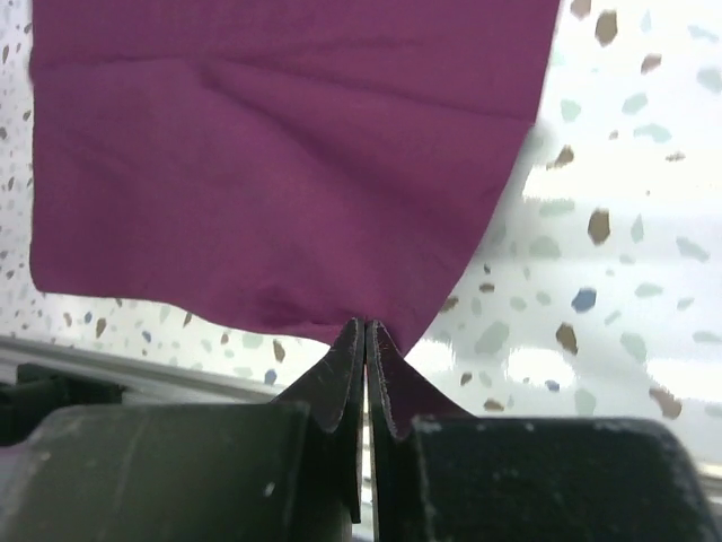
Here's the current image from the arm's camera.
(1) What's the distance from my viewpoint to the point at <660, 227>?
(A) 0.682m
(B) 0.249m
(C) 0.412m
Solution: (B) 0.249m
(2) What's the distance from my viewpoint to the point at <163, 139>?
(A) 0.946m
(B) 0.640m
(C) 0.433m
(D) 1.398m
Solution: (C) 0.433m
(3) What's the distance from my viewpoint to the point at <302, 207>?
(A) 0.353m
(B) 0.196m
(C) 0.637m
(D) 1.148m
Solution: (A) 0.353m
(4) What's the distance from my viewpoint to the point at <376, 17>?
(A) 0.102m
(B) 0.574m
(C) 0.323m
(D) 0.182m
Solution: (C) 0.323m
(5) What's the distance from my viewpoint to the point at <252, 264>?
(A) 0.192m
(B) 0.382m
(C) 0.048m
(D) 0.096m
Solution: (B) 0.382m
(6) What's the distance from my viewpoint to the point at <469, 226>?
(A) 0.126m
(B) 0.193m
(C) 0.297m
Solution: (C) 0.297m
